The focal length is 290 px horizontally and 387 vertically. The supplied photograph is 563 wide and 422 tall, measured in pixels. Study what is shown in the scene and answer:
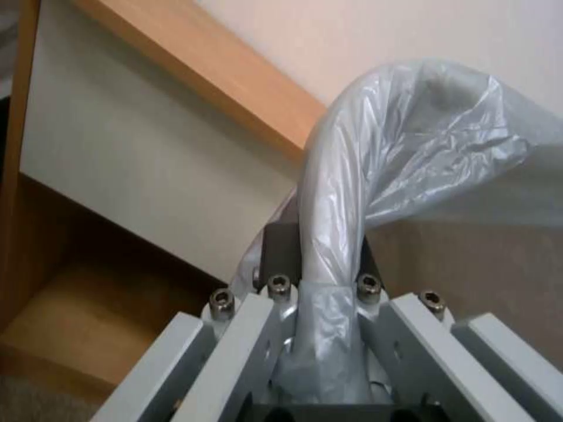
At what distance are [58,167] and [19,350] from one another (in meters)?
0.243

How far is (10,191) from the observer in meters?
0.287

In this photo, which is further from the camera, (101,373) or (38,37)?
(101,373)

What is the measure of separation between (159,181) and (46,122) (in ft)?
0.348

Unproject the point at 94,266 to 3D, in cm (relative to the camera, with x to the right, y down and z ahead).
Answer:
(-33.6, 7.4, 50.9)

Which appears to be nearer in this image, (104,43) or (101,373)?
(104,43)

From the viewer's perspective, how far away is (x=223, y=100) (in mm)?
244

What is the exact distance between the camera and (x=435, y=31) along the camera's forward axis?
0.541 meters

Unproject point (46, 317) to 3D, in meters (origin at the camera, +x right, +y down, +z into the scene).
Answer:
(-0.348, 0.118, 0.418)

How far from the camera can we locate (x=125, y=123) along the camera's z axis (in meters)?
0.260

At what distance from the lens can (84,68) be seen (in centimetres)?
24.2

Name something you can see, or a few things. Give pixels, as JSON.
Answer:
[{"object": "bag", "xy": [334, 175]}]

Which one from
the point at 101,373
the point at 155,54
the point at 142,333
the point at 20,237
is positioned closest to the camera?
the point at 155,54

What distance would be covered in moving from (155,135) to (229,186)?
0.076 metres

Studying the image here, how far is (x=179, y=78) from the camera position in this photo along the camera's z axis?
236mm

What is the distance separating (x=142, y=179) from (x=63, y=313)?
285mm

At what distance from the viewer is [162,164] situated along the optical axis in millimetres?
276

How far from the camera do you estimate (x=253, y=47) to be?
53.5 centimetres
